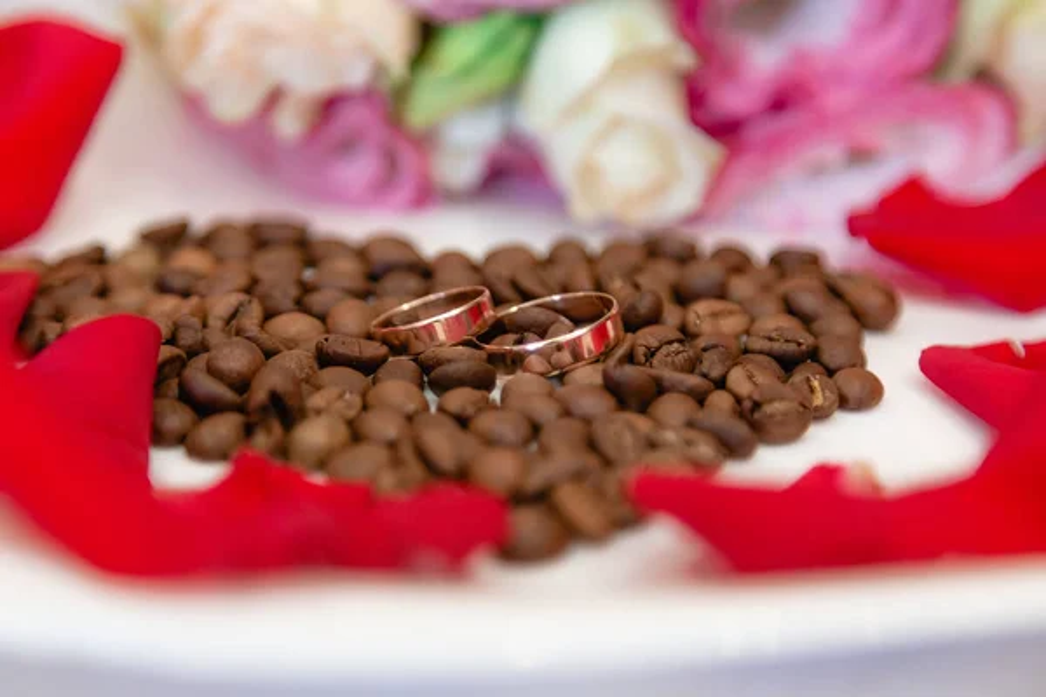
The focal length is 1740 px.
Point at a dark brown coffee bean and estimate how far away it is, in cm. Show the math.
Position in the image: (783, 344)
Edge pixels: (745, 342), (816, 345)
Span in the image = √((816 - 745)² + (345 - 342)²) = 71 px
Actual span ≈ 1.1 cm
Distance = focal length · actual span / span in the image = 1740 · 1.1 / 71 = 27.0 cm
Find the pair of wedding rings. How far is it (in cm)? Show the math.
Position in the image: (492, 324)
Edge pixels: (372, 323), (623, 333)
Span in the image = √((623 - 372)² + (333 - 323)²) = 251 px
Actual span ≈ 3.9 cm
Distance = focal length · actual span / span in the image = 1740 · 3.9 / 251 = 27.0 cm
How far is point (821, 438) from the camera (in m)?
0.248
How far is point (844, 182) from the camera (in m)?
0.337
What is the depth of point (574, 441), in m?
0.234
